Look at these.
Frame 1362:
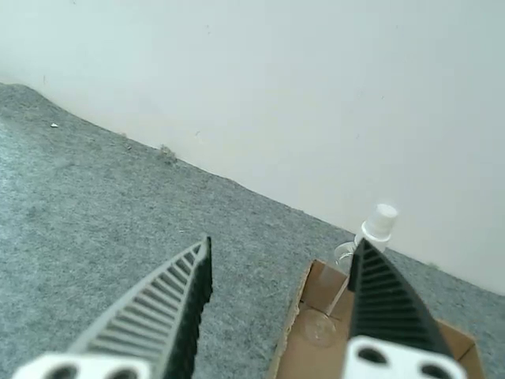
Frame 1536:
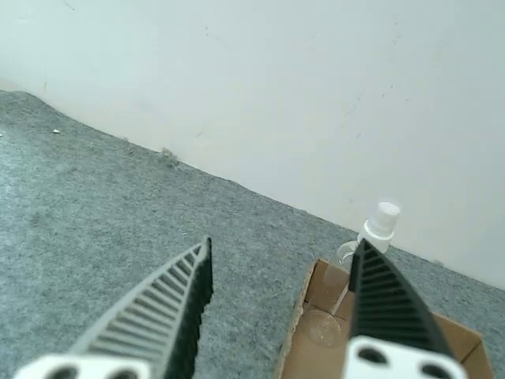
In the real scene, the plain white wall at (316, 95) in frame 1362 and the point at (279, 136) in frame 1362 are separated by 2.8 in, point to point.
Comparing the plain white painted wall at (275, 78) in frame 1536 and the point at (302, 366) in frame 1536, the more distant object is the plain white painted wall at (275, 78) in frame 1536.
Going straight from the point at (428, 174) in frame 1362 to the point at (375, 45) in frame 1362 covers 6.8 in.
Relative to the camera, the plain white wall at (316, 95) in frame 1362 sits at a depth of 17.3 in.
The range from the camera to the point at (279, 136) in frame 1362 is 18.6 in.
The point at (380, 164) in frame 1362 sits 18.1 in from the camera.
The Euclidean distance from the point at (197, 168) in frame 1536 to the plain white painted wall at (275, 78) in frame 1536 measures 6.8 in.
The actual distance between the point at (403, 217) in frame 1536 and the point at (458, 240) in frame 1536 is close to 3.1 in.
